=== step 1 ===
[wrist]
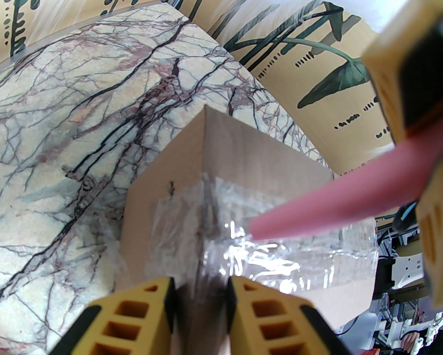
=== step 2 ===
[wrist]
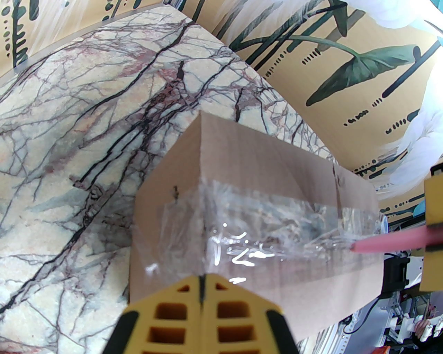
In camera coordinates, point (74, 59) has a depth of 27.5 cm.
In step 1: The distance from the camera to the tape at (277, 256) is 10.6 cm.
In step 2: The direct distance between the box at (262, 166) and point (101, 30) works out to 37.4 cm.
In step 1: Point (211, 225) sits 9.3 cm from the camera.
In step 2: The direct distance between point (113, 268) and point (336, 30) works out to 57.1 cm.
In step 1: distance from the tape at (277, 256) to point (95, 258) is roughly 18.1 cm
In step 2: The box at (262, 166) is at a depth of 12.5 cm.
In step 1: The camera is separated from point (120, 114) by 27.7 cm.
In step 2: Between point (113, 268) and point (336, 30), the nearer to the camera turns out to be point (113, 268).
